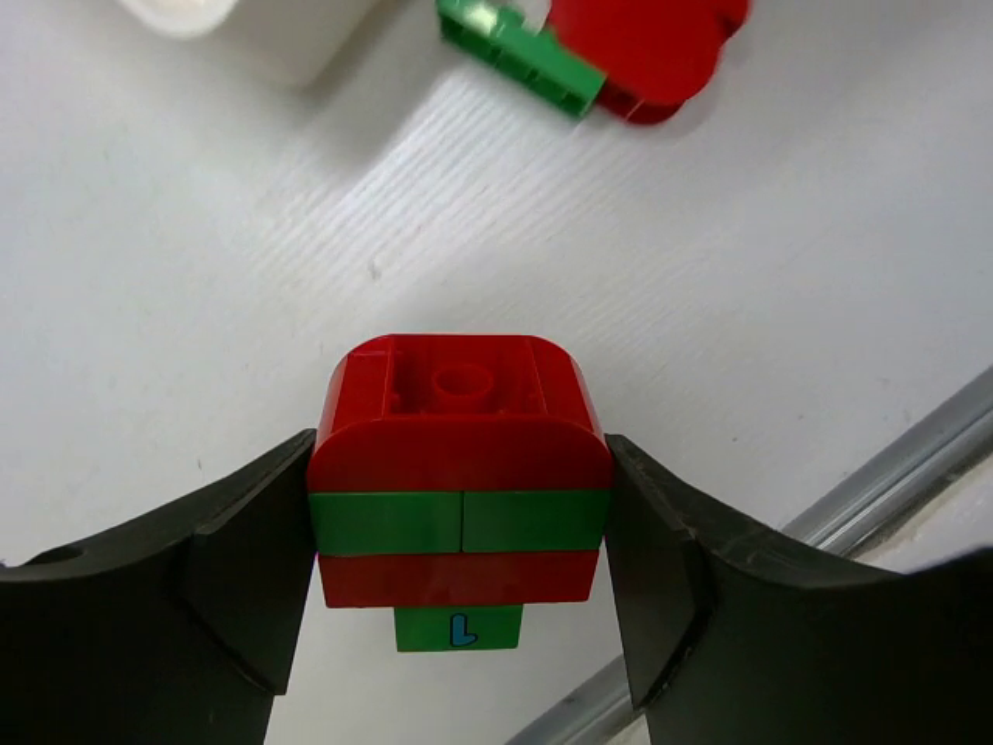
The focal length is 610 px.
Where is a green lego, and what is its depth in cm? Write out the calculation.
Position in the image: (481, 627)
Edges: (396, 630), (518, 627)
Size in the image = √((518 - 396)² + (630 - 627)²) = 122 px
Physical size ≈ 3.0 cm
Distance from the camera = focal length × physical size / size in the image = 610 × 3.0 / 122 = 15.0 cm
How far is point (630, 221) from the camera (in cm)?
24.7
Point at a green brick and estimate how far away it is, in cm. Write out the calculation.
Position in the image: (352, 523)
Edges: (312, 523), (460, 523)
Size in the image = 460 - 312 = 148 px
Physical size ≈ 3.0 cm
Distance from the camera = focal length × physical size / size in the image = 610 × 3.0 / 148 = 12.4 cm
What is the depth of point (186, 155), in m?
0.242
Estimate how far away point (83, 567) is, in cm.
6.7
